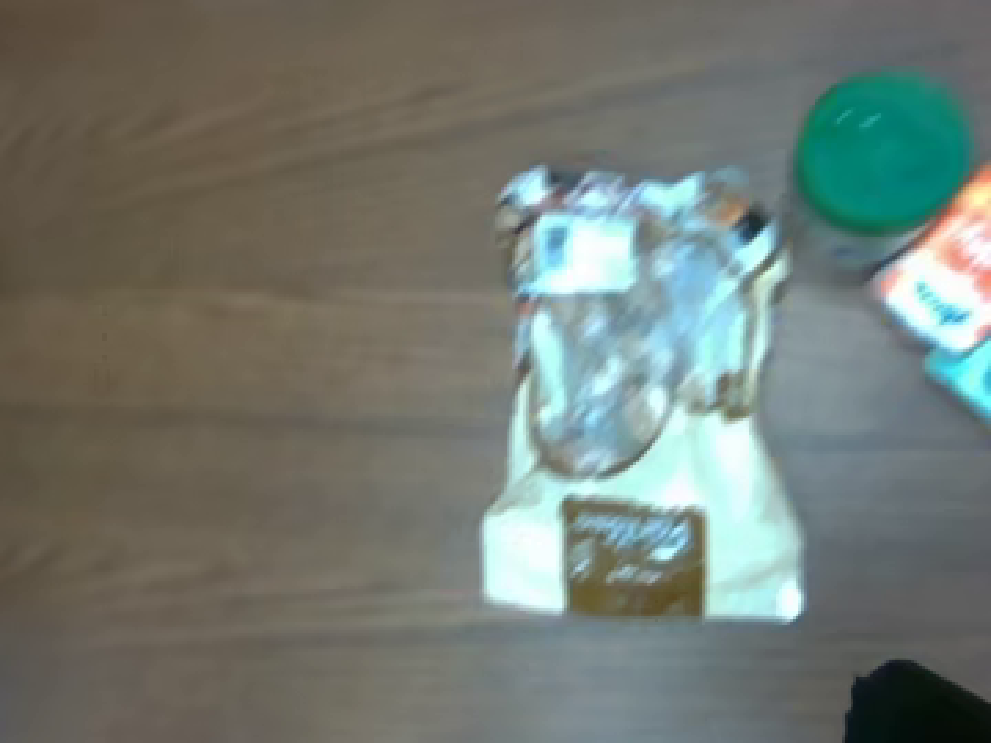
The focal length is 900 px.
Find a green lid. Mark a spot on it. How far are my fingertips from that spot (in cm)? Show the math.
Where the fingertips would meet: pixel (430, 704), depth ≈ 9.5 cm
Green lid: pixel (885, 149), depth ≈ 35.9 cm
Ahead = object depth − fingertip depth = 35.9 − 9.5 = 26.4 cm
Right of the fingertips ≈ 18.3 cm
Down from the fingertips ≈ -12.6 cm
Straight-line distance = √(ahead² + right² + down²) = √(26.4² + 18.3² + (-12.6)²) = 34.5 cm
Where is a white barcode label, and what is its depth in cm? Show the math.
Position in the image: (584, 246)
Edge pixels: (535, 253), (634, 253)
Size in the image = 634 − 535 = 99 px
Real size ≈ 5.0 cm
Depth = focal length × real size ÷ size in the image = 900 × 5.0 ÷ 99 = 45.5 cm
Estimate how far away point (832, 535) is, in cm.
42.5
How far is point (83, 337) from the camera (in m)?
0.58
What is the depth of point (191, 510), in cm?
53.7
